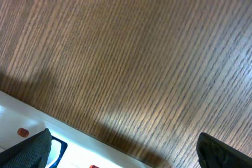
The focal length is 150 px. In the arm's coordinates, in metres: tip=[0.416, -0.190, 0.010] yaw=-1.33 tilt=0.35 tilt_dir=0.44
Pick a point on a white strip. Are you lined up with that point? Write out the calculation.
White strip: at (4, 118)
Spot straight below the gripper: (126, 126)
Gap right in the image ≈ -0.081 m
Gap up in the image ≈ 0.010 m
Image right, in the arm's axes = (cos(yaw), sin(yaw)) = (cos(-1.33), sin(-1.33)) = (0.238, -0.971)
Image up, in the arm's axes = (-sin(yaw), cos(yaw)) = (0.971, 0.238)
Move = gap right × image right + gap up × image up = -0.081 × (0.238, -0.971) + 0.010 × (0.971, 0.238) = (-0.010, 0.081) m
Goal = tip + move = (0.416, -0.190) + (-0.010, 0.081) = (0.406, -0.109) m
Length of the move = √((-0.010)² + 0.081²) = 0.082 m
Lined up (within 0.02 m)? 0.082 ≥ 0.02, so no
